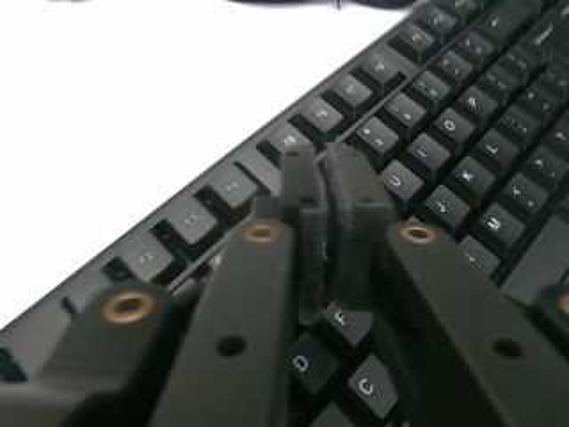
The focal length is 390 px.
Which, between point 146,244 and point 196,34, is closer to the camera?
point 146,244

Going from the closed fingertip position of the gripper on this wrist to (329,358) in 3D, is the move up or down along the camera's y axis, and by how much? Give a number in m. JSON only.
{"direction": "down", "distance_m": 0.049}

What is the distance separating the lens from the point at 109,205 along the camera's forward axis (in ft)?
0.510

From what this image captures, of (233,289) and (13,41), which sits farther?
(13,41)

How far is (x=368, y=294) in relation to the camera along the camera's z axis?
0.087m

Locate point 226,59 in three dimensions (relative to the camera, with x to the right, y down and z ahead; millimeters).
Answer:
(-29, -78, 195)

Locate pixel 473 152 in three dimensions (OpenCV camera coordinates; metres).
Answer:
(0.076, -0.025, 0.153)

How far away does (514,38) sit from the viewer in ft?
0.614

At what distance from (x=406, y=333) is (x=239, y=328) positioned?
35 mm

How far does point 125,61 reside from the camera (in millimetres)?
191

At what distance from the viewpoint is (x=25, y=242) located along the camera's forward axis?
0.483 feet

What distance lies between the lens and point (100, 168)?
0.163m

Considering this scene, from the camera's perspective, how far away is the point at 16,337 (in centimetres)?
11.6

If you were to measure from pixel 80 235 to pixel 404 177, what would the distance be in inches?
4.95

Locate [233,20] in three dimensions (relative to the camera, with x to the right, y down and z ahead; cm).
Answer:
(-2.7, -10.4, 20.8)

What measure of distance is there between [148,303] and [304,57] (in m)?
0.169

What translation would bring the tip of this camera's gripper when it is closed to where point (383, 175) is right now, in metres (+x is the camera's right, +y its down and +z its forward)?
(0.031, -0.010, 0.038)

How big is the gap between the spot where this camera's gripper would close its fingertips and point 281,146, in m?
0.046

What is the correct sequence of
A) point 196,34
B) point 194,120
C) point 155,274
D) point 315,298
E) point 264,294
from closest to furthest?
point 264,294
point 315,298
point 155,274
point 194,120
point 196,34

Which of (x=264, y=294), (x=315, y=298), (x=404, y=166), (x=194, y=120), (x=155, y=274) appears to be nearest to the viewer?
(x=264, y=294)

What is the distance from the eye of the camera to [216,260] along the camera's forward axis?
12.7 centimetres

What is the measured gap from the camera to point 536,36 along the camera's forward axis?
18.4cm

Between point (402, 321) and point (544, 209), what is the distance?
113 mm

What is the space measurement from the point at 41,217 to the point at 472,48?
7.85 inches

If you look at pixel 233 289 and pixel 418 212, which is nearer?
pixel 233 289

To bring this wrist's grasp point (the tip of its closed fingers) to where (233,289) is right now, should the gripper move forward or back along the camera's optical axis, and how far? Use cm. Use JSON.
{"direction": "back", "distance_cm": 4.5}

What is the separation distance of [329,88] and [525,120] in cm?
8.5
